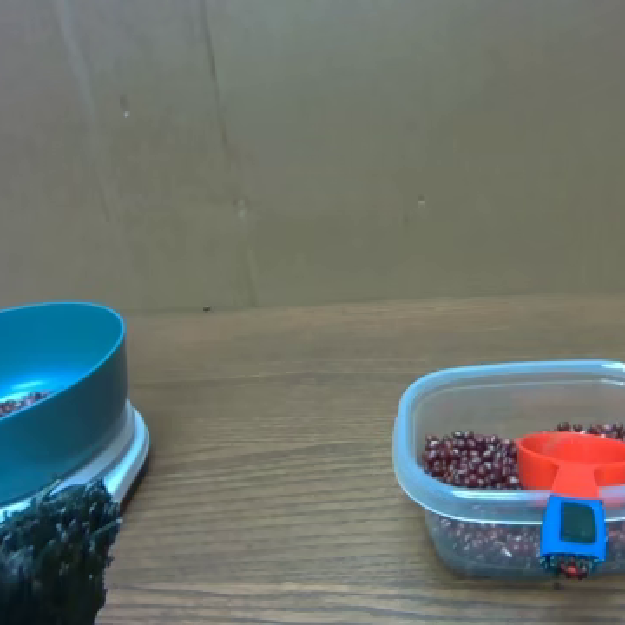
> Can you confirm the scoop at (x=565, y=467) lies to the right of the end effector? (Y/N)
Y
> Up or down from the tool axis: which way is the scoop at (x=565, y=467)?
down
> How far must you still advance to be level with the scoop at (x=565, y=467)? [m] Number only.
0.141
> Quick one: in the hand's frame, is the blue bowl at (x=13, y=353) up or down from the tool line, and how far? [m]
down 0.130
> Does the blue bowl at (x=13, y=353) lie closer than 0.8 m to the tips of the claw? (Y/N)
Y
